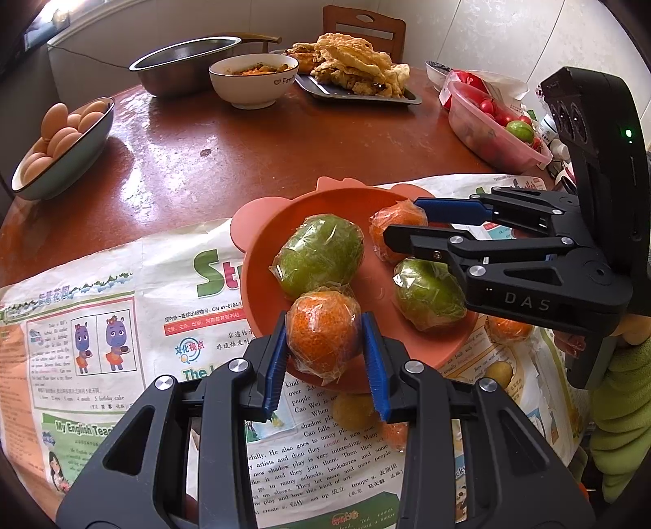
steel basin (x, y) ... (183,65)
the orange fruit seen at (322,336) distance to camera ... 10 cm
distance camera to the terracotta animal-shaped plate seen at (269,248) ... 15 cm
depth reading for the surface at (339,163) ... 23 cm
